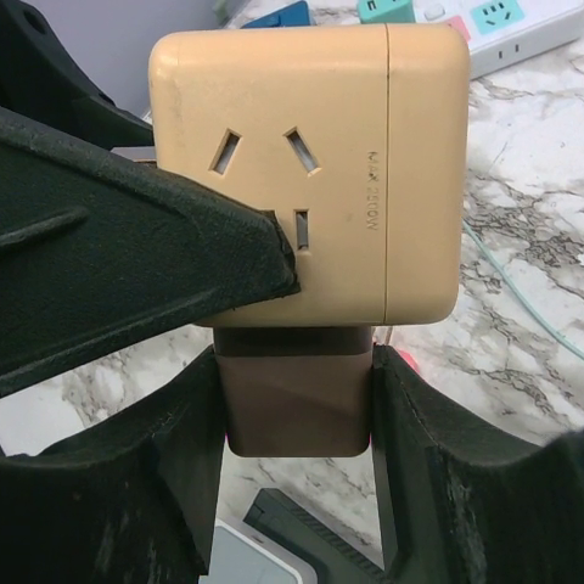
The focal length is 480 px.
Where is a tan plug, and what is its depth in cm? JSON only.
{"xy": [326, 127], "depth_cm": 8.6}
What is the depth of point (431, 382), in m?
0.315
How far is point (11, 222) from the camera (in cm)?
7.8
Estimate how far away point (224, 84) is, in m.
0.084
